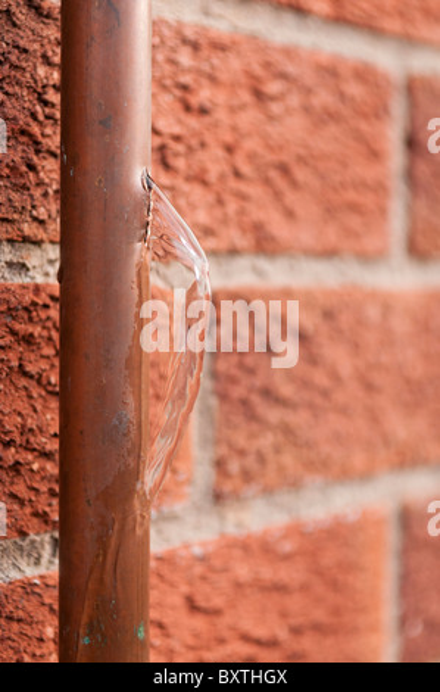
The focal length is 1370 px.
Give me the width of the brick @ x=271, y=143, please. The width across the brick @ x=271, y=143 works out to 8.9 centimeters.
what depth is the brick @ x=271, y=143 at The z-distance from the camera to the brick @ x=271, y=143 is 44.6 centimeters.
